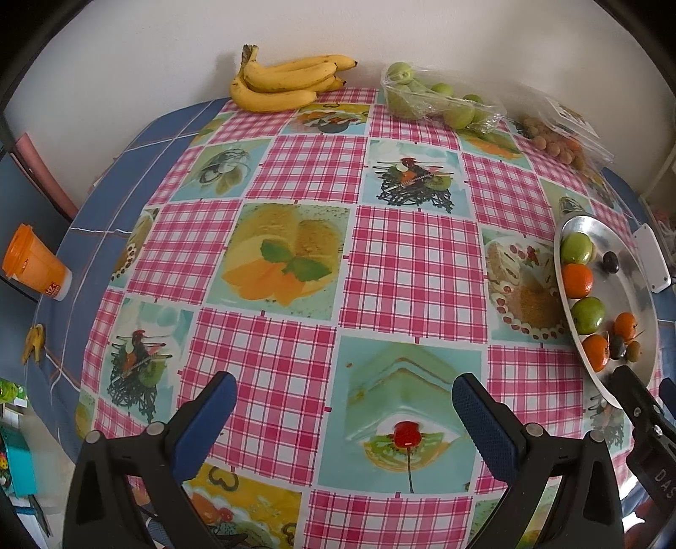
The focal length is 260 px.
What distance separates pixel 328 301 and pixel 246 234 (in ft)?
0.37

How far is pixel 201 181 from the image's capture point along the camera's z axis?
0.922ft

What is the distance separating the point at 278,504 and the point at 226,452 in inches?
2.24

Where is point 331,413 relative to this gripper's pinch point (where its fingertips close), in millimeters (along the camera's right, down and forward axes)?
(-8, 49, 44)

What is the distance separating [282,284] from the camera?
217 mm

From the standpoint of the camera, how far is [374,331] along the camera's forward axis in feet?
0.65

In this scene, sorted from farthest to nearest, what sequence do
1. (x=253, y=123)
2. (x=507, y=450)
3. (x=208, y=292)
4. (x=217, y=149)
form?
(x=253, y=123), (x=217, y=149), (x=208, y=292), (x=507, y=450)

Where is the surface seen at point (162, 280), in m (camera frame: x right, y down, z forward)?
(-0.189, -0.017, 0.225)

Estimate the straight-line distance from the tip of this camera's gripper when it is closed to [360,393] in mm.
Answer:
61

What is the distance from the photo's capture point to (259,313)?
0.680ft

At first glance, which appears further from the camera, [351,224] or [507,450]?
[351,224]

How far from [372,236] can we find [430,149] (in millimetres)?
168

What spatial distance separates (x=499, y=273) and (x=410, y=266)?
0.09 m

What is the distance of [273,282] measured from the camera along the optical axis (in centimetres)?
21.8

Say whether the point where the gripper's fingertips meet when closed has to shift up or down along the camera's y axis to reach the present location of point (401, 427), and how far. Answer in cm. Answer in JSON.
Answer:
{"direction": "down", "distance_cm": 5.9}

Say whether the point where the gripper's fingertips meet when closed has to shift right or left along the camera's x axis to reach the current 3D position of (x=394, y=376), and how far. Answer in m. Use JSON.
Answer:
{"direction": "right", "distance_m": 0.039}

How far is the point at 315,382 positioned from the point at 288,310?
0.205 feet

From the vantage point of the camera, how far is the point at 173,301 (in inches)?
8.42

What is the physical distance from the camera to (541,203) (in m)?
0.25

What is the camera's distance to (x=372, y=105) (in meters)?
0.34

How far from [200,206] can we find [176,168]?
0.432 feet

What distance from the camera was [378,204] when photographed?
24.8cm

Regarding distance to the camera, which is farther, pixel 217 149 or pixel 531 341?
pixel 217 149

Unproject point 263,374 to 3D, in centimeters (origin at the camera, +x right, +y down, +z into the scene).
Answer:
(-6.0, 5.9, 18.7)

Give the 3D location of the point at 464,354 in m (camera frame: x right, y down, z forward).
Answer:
(0.097, 0.046, 0.187)

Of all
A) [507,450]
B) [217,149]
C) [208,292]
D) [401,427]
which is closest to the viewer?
[507,450]

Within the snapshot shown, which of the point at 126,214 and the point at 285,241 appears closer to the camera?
the point at 285,241
